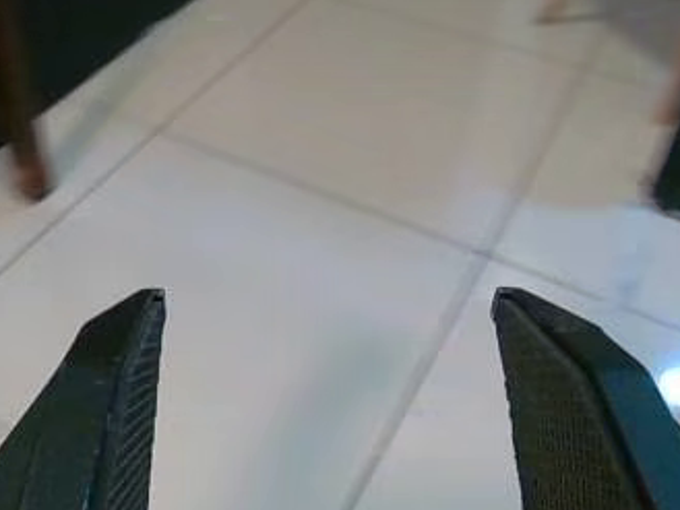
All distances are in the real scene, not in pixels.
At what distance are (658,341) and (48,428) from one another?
3.416ft

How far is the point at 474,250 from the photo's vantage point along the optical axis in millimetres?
1116

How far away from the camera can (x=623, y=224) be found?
3.846 feet

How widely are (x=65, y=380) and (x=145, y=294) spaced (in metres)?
0.019

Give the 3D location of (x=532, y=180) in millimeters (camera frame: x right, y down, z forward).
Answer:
(268, -107, 1222)

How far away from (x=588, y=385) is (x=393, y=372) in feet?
2.951

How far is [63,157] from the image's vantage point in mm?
1190

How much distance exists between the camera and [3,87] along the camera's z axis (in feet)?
3.183

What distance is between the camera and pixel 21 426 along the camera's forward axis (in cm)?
7.9

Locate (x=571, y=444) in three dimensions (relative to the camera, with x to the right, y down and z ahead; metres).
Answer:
(0.023, 0.019, 0.088)

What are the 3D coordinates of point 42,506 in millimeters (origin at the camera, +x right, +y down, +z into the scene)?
(-25, 22, 70)

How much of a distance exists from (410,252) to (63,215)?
1.530 feet

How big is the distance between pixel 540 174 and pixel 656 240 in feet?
0.585

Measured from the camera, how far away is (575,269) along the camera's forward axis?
110.9 centimetres

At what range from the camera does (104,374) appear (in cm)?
8.2

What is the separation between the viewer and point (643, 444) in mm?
80

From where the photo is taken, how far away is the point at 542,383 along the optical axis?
9.5cm
